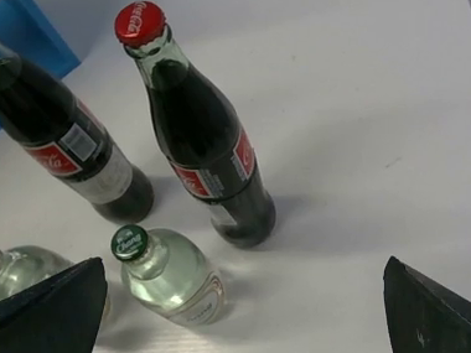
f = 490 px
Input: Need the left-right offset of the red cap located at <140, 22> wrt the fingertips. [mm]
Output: left by 57 mm
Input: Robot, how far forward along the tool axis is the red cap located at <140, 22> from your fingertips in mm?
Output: approx. 154 mm
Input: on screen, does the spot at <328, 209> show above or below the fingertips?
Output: above
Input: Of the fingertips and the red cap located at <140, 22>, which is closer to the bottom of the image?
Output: the fingertips
